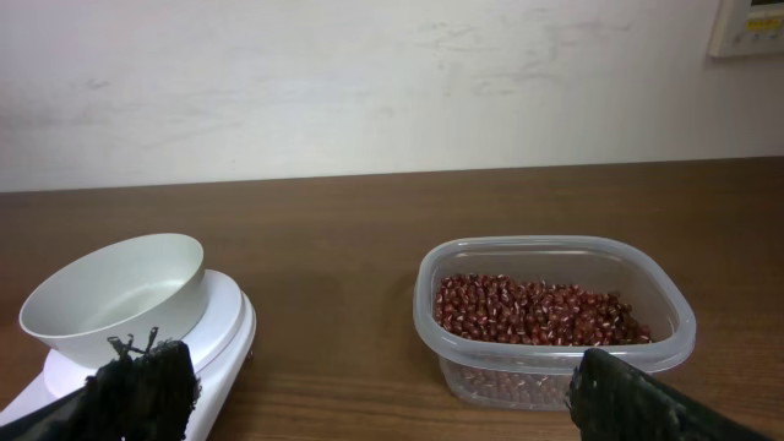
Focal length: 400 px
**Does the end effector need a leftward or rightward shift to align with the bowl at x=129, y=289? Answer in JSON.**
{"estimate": "left"}

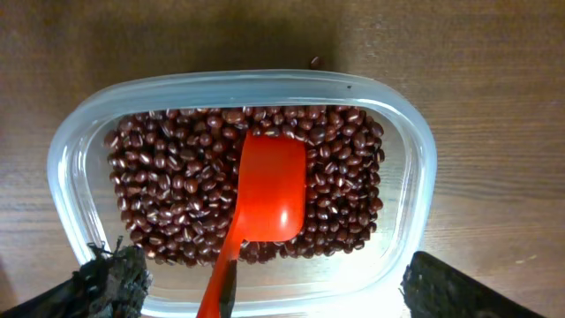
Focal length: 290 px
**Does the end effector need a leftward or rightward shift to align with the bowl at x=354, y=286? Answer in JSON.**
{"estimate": "right"}

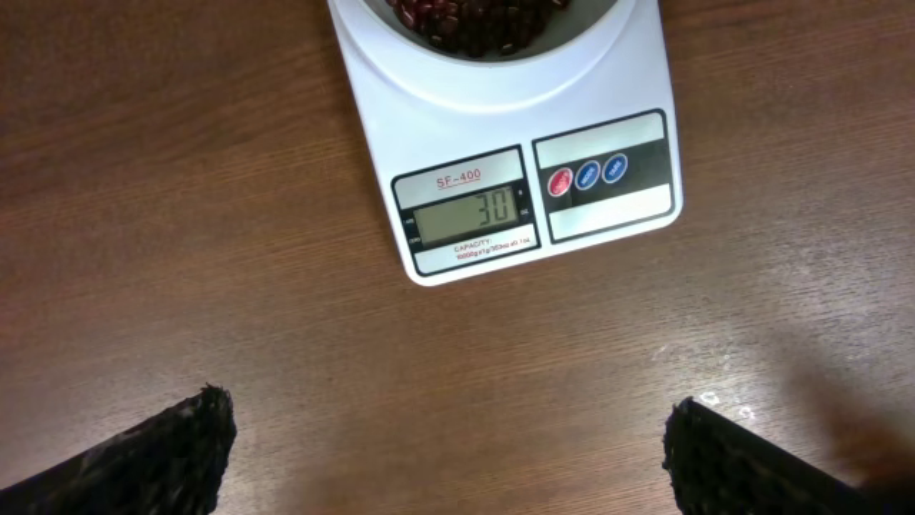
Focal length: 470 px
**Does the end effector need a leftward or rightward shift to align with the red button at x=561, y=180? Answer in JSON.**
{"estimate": "right"}

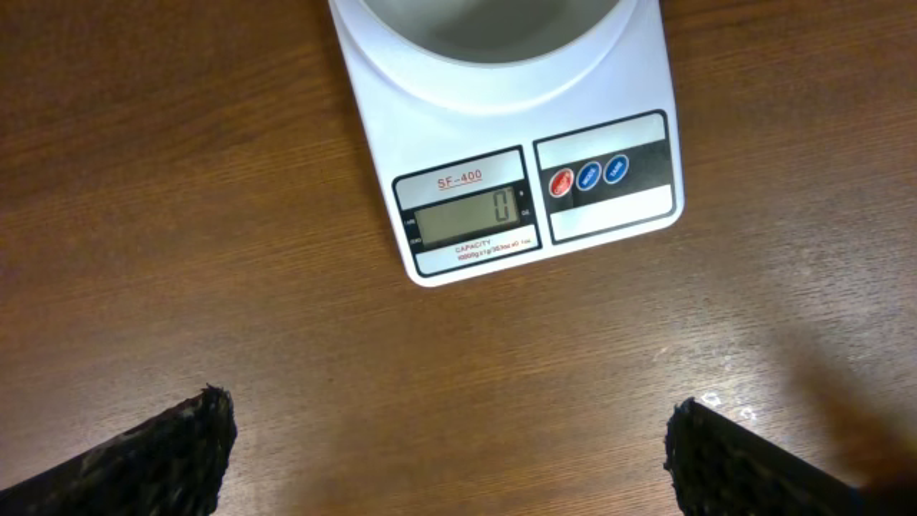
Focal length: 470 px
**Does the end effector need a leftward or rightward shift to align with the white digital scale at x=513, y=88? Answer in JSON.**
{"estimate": "right"}

